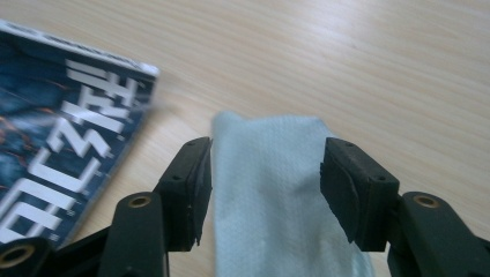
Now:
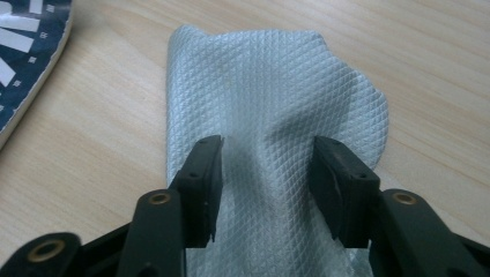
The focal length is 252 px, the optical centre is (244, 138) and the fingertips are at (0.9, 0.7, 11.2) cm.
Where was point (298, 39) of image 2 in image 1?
[306, 122]
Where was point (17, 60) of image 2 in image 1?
[111, 138]
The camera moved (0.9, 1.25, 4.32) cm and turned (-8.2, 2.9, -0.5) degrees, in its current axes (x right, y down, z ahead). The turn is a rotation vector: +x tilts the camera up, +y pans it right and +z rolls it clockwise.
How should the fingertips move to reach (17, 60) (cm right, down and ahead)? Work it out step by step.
In image 1: (111, 138)
Lens distortion: small
With the camera's turn undone = (111, 138) rotated by (8.2, -2.9, 0.5) degrees = (93, 100)
Parallax in x = 93 - 17 = 76 px
Pixels from centre = 93 - 244 = -151 px
Depth = (focal length · move right - pixels from centre · move ahead) / parallax = (252 · 0.9 - (-151) · 4.32) / 76 = (226.8 - (-652.32)) / 76 = 879.12 / 76 = 11.6 cm
Right of the camera = (x - centre x) · depth / focal length = (17 - 244) · 11.6 / 252 = -10.4 cm
Down from the camera = (y - centre y) · depth / focal length = (60 - 138) · 11.6 / 252 = -3.6 cm
Offset = (right, down, depth) - fingertips = (-10.4, -3.6, 11.6) - (0.9, 0.7, 11.2) = (-11.3, -4.3, 0.4) cm
Between the fingers? no
